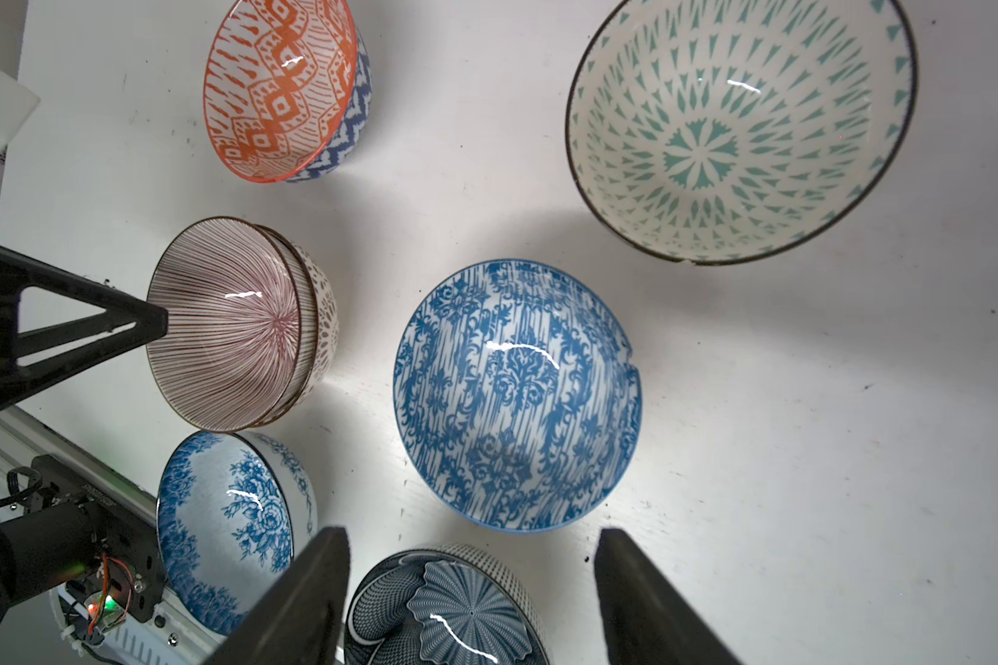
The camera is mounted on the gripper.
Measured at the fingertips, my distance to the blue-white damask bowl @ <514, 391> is 14.2 centimeters.
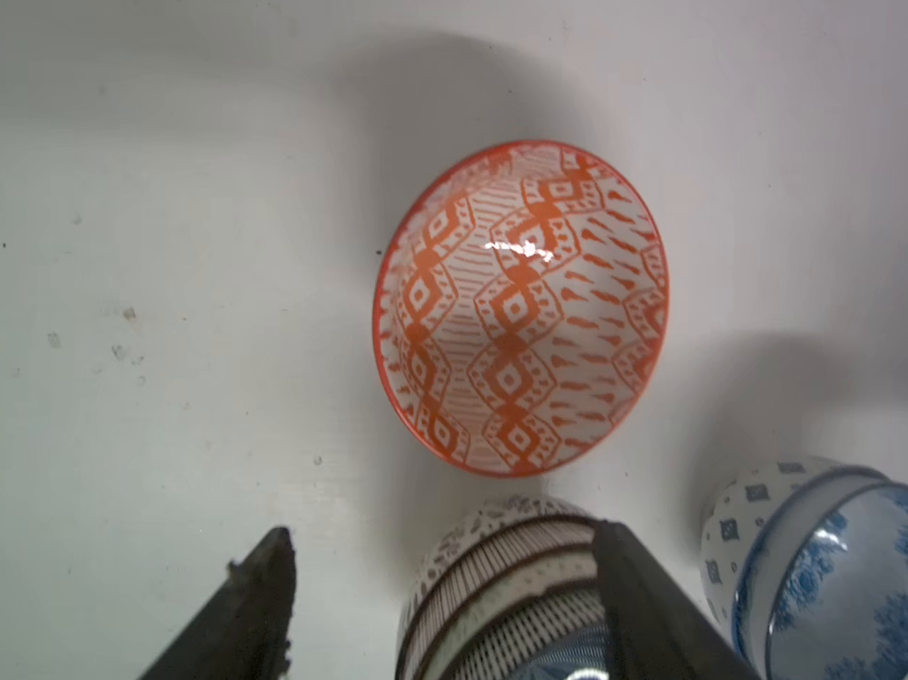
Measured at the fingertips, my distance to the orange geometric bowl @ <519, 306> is 13.7 centimeters.
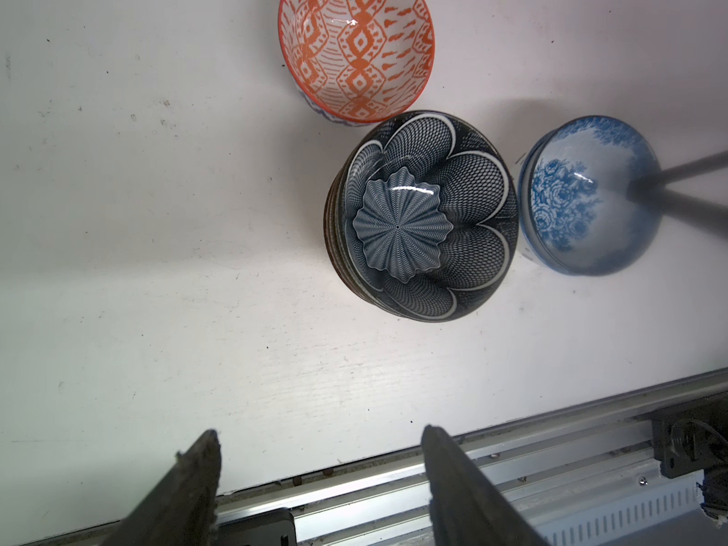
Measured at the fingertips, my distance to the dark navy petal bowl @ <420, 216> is 16.6 centimeters.
